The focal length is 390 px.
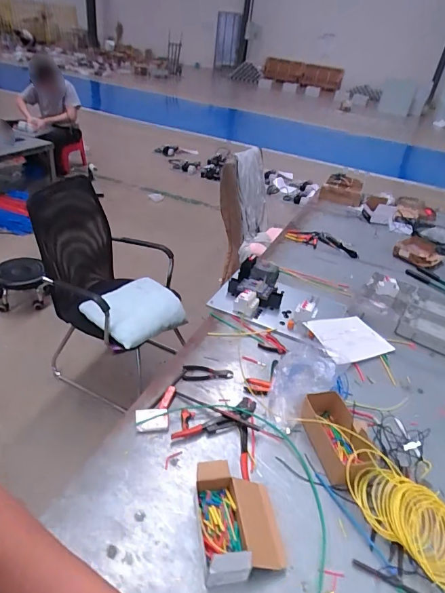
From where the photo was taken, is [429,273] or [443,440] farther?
[429,273]

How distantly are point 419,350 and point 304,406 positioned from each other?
0.602 meters

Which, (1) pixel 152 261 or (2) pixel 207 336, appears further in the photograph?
(1) pixel 152 261

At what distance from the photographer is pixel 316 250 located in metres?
2.006

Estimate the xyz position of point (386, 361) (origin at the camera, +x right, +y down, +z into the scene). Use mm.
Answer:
(572, 226, 1353)

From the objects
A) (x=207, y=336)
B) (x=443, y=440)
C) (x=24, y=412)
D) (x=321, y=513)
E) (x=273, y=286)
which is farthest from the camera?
(x=24, y=412)

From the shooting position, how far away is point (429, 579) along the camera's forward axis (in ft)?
2.630

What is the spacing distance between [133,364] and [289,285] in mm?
843

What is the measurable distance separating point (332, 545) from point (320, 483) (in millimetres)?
140

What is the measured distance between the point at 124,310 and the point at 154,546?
1.011m

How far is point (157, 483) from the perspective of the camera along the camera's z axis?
924mm

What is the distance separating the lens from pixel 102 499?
0.873 meters

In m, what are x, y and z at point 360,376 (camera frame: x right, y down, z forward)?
(0.458, 0.264, 1.285)

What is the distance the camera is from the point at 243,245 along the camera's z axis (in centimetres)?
221.8

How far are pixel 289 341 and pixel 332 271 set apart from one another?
651mm

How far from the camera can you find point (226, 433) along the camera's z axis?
1044mm

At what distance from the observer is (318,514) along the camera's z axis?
91.3 centimetres

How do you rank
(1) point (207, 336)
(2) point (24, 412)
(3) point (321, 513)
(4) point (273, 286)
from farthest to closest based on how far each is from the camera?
(2) point (24, 412), (4) point (273, 286), (1) point (207, 336), (3) point (321, 513)

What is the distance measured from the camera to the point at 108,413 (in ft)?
5.877

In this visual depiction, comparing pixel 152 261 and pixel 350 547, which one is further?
pixel 152 261

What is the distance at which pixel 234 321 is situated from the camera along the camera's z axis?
1.423 meters

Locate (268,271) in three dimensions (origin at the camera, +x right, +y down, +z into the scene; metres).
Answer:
(0.185, -0.100, 1.563)

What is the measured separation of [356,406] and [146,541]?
671 mm
